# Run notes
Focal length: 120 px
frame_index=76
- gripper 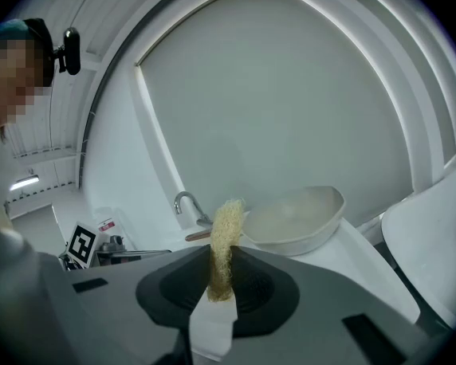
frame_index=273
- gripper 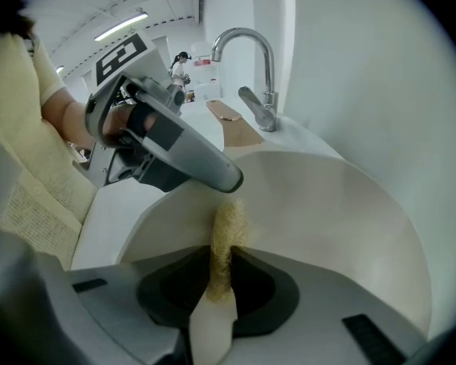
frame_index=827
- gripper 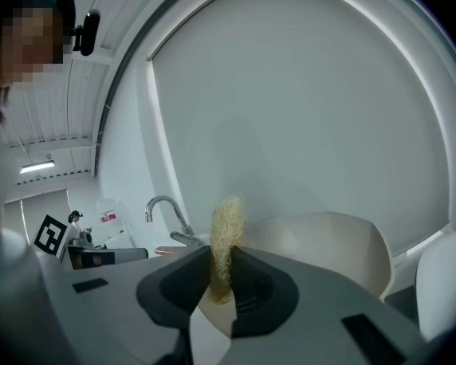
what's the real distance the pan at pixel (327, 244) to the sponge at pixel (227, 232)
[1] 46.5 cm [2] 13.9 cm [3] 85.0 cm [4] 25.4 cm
[4]
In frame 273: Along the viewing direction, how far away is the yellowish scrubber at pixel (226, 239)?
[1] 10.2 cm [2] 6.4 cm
[1]
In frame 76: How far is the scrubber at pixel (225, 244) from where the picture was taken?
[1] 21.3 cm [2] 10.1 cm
[2]
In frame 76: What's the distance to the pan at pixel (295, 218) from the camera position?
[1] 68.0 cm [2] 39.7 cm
[2]
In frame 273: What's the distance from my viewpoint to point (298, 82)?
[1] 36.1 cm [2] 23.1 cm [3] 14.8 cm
[1]
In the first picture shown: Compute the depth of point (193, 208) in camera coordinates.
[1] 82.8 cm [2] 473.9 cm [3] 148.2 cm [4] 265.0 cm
[1]
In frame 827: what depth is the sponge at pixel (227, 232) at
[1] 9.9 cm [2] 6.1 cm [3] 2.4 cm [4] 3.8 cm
[1]
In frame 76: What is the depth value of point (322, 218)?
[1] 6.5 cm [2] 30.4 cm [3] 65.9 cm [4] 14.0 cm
[2]
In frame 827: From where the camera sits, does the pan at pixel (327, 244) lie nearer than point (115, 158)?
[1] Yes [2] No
[1]
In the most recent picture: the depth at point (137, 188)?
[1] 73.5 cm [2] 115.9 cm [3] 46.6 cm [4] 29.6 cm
[1]
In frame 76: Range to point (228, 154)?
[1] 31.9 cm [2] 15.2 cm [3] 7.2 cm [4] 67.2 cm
[4]
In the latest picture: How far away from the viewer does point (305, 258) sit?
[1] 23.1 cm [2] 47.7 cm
[1]
